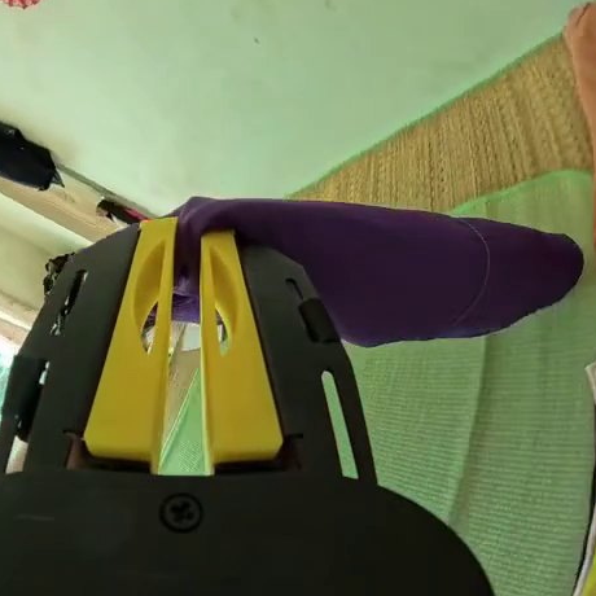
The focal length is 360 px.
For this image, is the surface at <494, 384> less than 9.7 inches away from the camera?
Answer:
Nope.
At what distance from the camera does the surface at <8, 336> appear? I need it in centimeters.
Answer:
Approximately 273.3 centimeters.
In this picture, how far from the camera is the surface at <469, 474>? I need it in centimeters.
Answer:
Approximately 53.4 centimeters.
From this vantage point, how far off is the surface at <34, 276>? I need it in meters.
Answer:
Approximately 2.886 meters.
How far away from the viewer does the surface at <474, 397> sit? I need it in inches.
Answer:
Approximately 23.1 inches.
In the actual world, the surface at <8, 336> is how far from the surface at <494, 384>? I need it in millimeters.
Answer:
Approximately 3725 millimeters.
